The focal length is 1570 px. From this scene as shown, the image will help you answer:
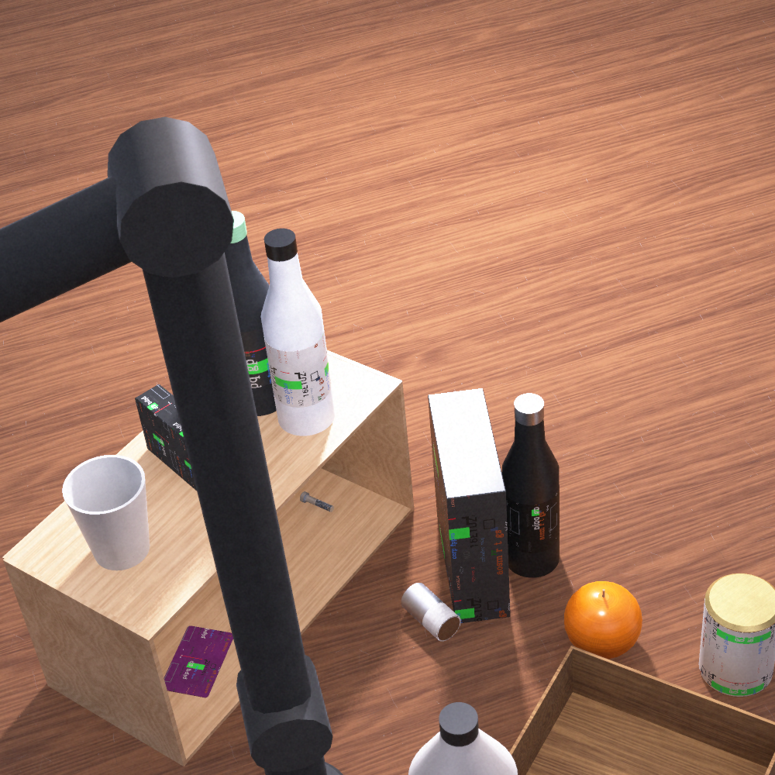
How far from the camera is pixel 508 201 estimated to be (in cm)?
223.0

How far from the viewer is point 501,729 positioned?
1.562m

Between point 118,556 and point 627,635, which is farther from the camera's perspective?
point 627,635

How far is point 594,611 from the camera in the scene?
157.6 cm

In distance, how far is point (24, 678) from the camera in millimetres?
1656

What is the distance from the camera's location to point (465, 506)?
5.077 feet

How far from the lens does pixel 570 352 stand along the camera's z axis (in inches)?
77.87

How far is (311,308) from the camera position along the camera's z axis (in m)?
1.524

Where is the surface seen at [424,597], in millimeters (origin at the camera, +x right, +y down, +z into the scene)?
(39, 221, 1654)

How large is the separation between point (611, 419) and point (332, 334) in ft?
1.284

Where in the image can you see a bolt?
(315, 501)

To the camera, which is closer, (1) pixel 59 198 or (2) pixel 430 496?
(2) pixel 430 496

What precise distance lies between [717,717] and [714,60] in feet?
4.259

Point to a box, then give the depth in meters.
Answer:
(470, 504), 1.547 meters

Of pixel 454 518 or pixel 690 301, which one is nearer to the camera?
pixel 454 518

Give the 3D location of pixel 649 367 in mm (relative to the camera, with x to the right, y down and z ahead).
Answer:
(325, -25, 1945)

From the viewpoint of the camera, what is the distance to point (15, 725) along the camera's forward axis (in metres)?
1.612

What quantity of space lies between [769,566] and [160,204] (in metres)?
0.959

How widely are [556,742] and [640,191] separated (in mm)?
944
